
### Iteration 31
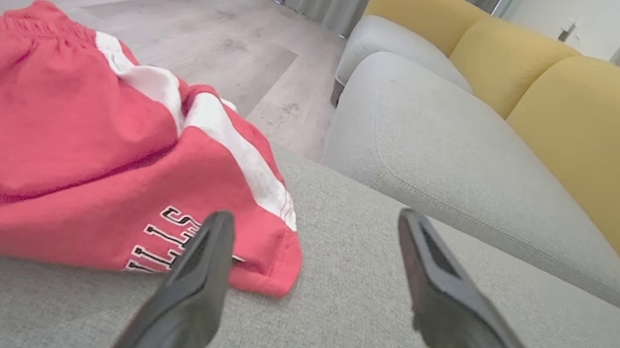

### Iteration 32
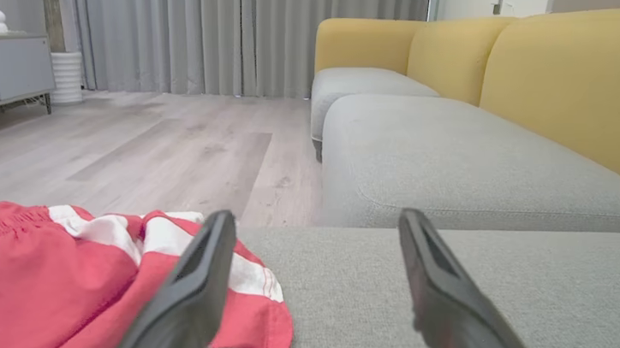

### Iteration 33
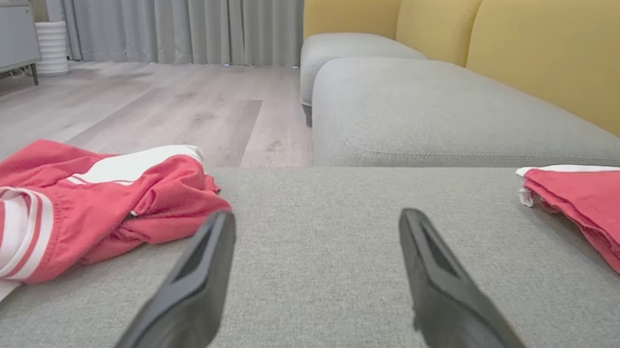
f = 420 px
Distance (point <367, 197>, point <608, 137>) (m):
0.647
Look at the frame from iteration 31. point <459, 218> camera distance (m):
0.643
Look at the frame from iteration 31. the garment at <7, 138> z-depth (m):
0.195
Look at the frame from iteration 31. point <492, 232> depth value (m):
0.649
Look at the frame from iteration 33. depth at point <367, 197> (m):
0.406
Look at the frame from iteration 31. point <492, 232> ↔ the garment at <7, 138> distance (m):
0.634
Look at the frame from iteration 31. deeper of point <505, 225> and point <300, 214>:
point <505, 225>
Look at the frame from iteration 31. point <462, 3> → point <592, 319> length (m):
2.626
